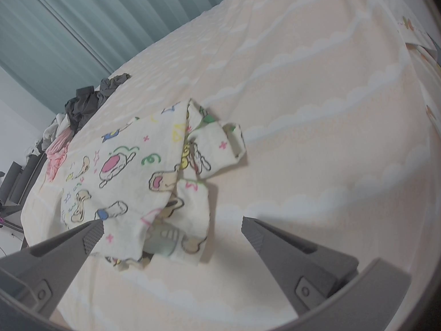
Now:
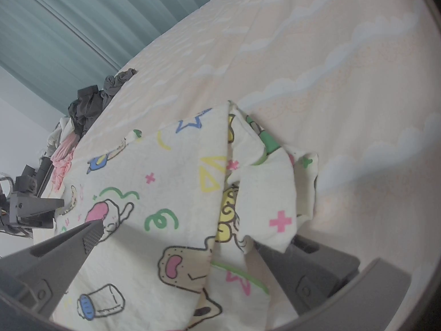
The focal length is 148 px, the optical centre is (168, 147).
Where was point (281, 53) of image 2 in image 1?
[231, 70]
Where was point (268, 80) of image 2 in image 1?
[220, 88]
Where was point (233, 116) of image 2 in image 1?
[189, 105]
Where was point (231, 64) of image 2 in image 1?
[201, 77]
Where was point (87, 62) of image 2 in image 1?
[81, 63]
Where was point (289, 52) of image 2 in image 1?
[235, 70]
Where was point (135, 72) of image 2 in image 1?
[129, 76]
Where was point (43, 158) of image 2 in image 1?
[30, 156]
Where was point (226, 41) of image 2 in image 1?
[202, 60]
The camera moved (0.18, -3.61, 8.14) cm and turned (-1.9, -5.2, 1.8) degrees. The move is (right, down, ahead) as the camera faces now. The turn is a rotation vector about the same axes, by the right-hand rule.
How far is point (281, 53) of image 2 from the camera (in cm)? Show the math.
In image 1: (231, 70)
Lens distortion: too large to triangulate
Estimated depth ≈ 10.2 cm
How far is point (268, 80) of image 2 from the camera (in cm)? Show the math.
In image 1: (220, 88)
Lens distortion: too large to triangulate
Estimated depth ≈ 10.6 cm
